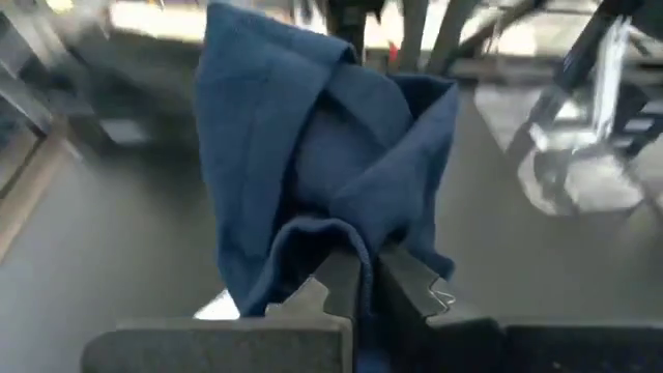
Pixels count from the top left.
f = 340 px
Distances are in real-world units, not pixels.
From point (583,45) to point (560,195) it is 21.0 cm.
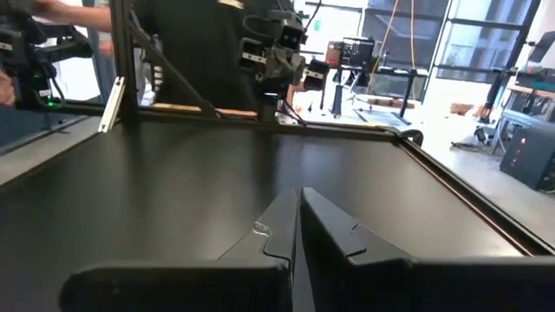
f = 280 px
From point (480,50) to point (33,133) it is 444.7 cm.
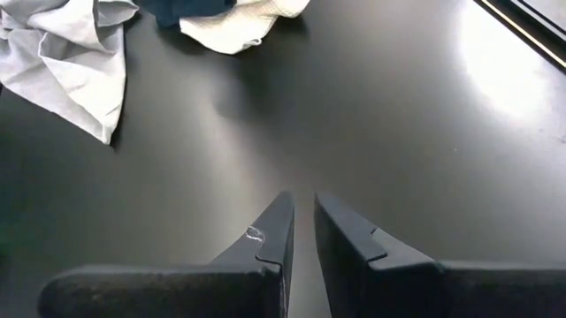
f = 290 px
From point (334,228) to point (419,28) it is 42.3 cm.
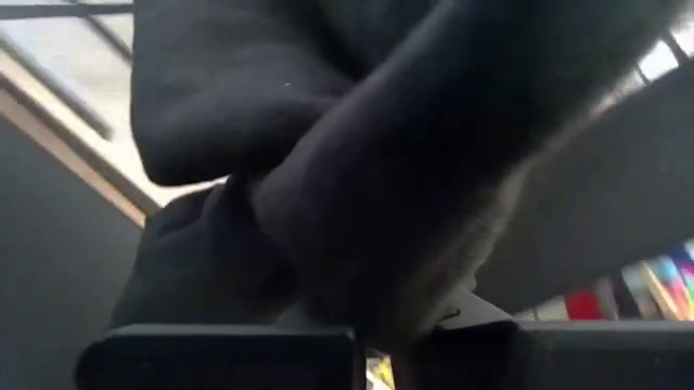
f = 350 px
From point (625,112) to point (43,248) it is 123.1 cm.
